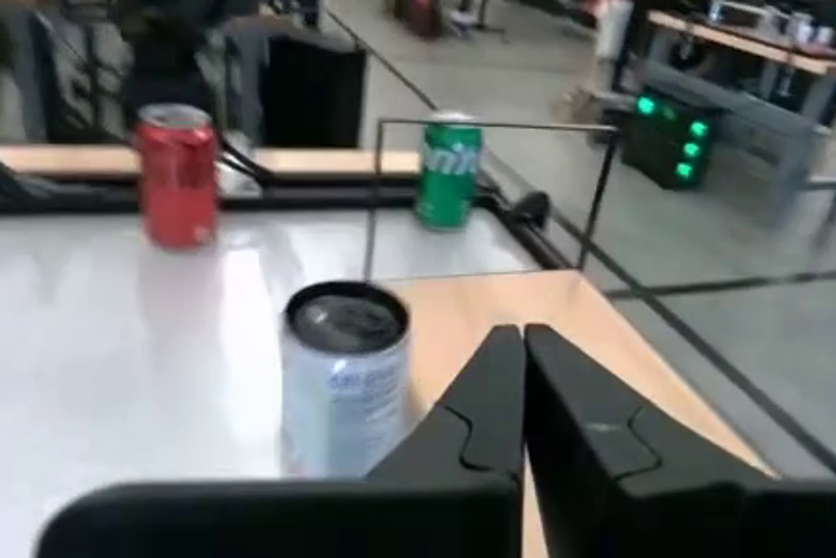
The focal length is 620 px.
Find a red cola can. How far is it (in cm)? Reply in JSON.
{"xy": [175, 133], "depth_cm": 53.6}
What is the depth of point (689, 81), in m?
3.52
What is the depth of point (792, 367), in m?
2.05
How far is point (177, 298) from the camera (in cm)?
52.3
